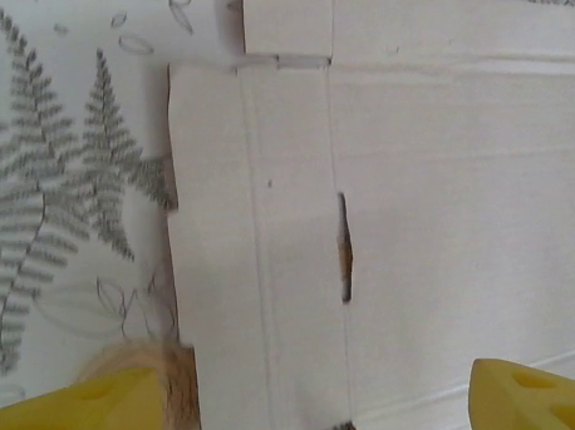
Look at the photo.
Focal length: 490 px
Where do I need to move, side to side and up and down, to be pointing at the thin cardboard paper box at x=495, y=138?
Right by 7.8 cm / up by 0.9 cm
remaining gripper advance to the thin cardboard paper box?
About 12.7 cm
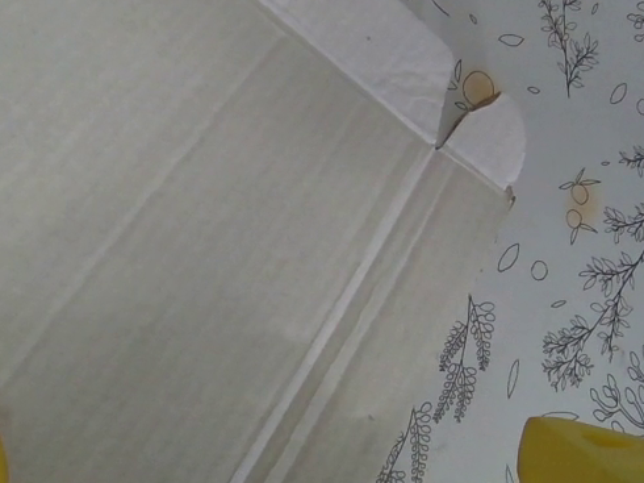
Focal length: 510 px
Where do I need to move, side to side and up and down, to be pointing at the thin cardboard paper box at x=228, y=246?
Left by 0.7 cm / up by 2.0 cm
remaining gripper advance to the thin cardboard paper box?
About 4.4 cm
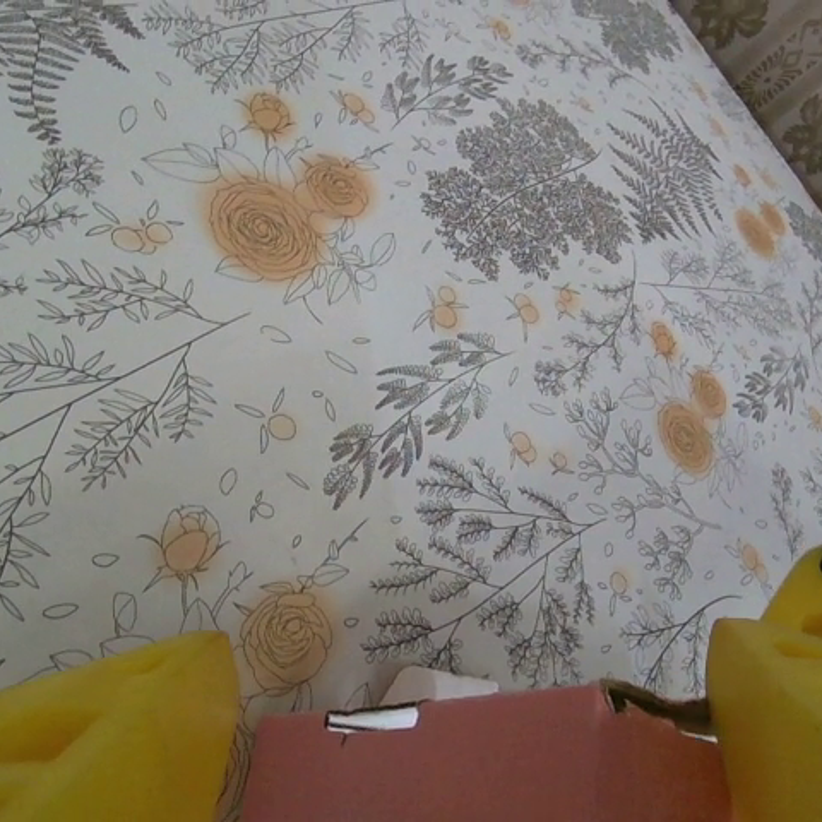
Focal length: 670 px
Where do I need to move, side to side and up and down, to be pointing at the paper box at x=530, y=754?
Right by 0.8 cm / down by 0.8 cm
